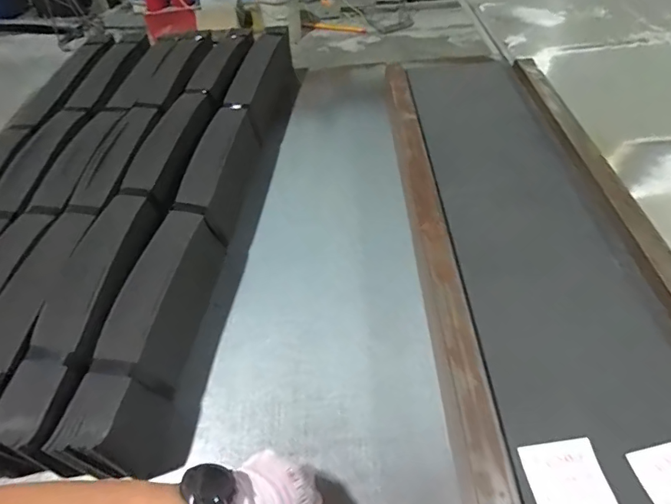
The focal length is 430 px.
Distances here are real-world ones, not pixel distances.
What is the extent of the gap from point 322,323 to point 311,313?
2.6cm

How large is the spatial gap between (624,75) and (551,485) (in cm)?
117.0

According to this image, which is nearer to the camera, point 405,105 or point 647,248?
point 647,248

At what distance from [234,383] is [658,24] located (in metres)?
1.427

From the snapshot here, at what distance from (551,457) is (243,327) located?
1.391 feet

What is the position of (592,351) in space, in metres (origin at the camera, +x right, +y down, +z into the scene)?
(0.333, 0.128, 0.554)

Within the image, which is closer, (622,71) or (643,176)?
(643,176)

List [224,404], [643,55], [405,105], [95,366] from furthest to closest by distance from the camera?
1. [643,55]
2. [405,105]
3. [224,404]
4. [95,366]

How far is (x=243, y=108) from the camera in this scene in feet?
2.805

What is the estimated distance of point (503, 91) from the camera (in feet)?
2.703

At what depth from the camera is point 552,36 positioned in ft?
4.650

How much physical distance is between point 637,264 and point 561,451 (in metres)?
0.289

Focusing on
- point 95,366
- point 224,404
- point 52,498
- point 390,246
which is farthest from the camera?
point 390,246

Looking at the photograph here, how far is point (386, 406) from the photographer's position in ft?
1.799

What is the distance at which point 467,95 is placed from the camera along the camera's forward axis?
86.8 centimetres

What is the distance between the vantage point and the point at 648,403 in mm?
500

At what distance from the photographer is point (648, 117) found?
1.231 metres

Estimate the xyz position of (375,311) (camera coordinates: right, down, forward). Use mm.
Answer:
(60, 90, 641)

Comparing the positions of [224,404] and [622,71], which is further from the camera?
[622,71]

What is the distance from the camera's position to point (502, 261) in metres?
0.616

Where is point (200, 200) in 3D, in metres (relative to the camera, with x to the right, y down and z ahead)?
(-0.212, -0.081, 0.671)

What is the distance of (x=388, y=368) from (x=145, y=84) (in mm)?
737

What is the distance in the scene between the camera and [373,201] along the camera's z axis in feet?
2.564
